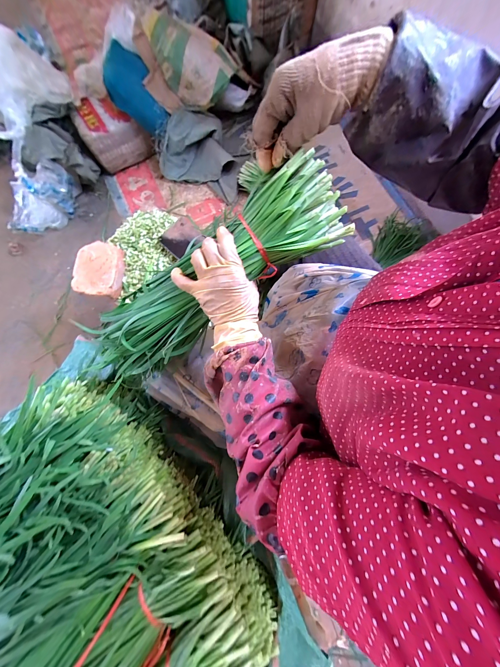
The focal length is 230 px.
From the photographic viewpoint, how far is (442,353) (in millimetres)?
152

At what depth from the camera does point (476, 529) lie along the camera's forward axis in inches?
3.54

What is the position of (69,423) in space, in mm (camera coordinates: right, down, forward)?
(-255, 127, 321)

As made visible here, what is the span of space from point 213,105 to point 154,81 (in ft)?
0.779

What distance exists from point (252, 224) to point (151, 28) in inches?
42.70

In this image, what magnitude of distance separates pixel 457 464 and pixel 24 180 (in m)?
1.326

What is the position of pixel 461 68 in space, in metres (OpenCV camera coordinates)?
(0.203, -0.255, 0.219)

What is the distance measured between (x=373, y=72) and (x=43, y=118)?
1.114m

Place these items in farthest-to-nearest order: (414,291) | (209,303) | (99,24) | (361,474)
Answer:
(99,24) → (209,303) → (414,291) → (361,474)

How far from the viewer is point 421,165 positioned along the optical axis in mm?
263

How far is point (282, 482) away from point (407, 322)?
0.178 meters

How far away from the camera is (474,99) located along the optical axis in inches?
9.23

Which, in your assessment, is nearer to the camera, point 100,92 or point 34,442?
point 34,442

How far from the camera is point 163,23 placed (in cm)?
73.5

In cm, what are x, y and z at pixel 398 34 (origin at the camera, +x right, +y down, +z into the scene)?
(13.4, -27.0, 20.5)

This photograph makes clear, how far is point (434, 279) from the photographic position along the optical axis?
0.665ft

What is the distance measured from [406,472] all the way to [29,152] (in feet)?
4.264

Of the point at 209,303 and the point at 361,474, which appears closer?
the point at 361,474

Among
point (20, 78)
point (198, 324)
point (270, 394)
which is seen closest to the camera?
point (270, 394)

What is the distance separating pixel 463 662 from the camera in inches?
3.23

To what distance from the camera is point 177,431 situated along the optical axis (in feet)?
1.637

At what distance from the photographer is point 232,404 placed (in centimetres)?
26.9
